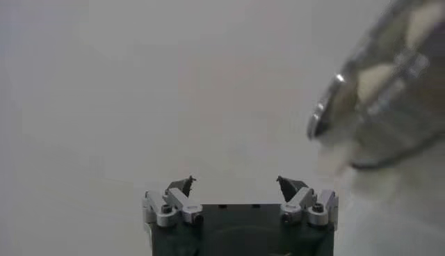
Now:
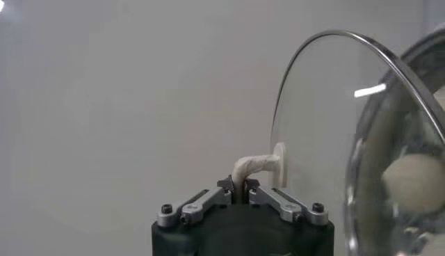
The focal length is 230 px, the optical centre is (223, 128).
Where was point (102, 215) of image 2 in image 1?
[121, 61]
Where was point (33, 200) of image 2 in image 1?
[68, 28]
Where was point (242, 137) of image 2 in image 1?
[258, 43]
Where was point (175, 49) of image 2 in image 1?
out of view
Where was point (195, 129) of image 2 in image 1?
[222, 21]
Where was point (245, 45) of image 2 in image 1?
out of view
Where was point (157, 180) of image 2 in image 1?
[176, 50]
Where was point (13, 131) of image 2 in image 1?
out of view
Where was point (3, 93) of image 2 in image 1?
out of view
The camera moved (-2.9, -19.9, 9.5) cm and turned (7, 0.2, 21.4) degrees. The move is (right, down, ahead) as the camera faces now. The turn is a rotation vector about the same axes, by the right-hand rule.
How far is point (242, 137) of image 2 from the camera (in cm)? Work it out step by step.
In image 1: (258, 43)
Lens distortion: small
Without the rotation = (258, 43) rotated by (-7, -0.2, -21.4) degrees = (229, 67)
Disparity in y = 67 - 137 = -70 px
Pixels from centre = 67 - 128 = -61 px
Depth = (focal length * move down - pixels from centre * move ahead) / disparity = (230 * (-19.9) - (-61) * 9.5) / (-70) = (-4577 - (-579.5)) / (-70) = -3997.5 / (-70) = 57.1 cm
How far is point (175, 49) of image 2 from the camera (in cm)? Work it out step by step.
In image 1: out of view, so can't triangulate
Depth ~ 61.6 cm
